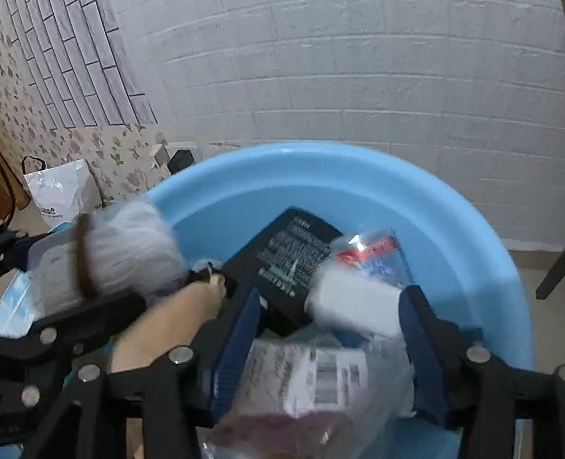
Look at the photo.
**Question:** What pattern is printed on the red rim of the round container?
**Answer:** The container's rim is not red but plain light blue, with no printed pattern.

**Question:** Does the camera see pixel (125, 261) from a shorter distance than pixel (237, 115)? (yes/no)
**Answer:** yes

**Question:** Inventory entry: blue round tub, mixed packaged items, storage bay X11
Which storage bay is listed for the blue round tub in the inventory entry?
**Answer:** The blue round tub is listed in storage bay X11.

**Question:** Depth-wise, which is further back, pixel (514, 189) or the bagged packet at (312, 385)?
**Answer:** pixel (514, 189)

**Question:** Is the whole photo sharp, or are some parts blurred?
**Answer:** Some parts are blurred

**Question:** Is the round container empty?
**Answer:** No, it holds several items

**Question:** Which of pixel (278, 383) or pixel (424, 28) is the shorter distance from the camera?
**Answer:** pixel (278, 383)

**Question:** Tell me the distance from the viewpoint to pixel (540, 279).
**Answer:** 69.4 centimeters

